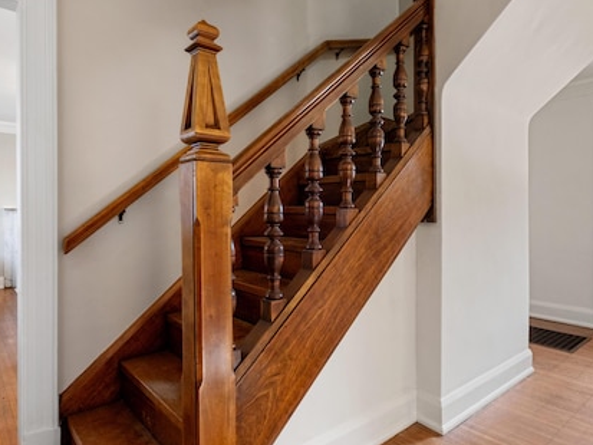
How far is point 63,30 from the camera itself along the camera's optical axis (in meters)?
1.95

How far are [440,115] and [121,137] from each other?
1607 mm

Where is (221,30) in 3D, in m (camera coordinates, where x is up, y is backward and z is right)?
(1.12, -2.45, -0.43)

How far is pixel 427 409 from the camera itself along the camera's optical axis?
7.08ft

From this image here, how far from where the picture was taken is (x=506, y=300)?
99.9 inches

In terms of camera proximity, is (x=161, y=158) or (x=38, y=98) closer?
(x=38, y=98)

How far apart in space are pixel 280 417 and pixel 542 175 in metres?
3.83

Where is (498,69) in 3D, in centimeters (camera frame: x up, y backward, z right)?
(83, -218, 111)

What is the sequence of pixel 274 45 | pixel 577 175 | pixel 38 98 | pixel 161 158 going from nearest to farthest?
1. pixel 38 98
2. pixel 161 158
3. pixel 274 45
4. pixel 577 175

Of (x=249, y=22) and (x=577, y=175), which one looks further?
(x=577, y=175)

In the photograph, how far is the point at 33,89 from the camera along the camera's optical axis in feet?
6.10

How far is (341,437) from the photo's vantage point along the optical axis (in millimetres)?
1852

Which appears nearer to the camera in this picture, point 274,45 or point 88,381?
point 88,381

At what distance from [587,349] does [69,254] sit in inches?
147

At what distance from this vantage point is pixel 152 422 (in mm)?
1732

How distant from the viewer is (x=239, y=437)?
4.66 ft

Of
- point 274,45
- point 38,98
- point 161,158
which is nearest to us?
point 38,98

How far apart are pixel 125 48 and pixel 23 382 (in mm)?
1608

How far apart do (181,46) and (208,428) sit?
1.90 meters

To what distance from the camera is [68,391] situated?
6.45 ft

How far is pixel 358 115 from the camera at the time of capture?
3216mm

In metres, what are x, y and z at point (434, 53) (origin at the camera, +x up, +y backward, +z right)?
(0.88, -2.11, 0.72)

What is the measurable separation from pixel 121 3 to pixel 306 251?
1.57 m
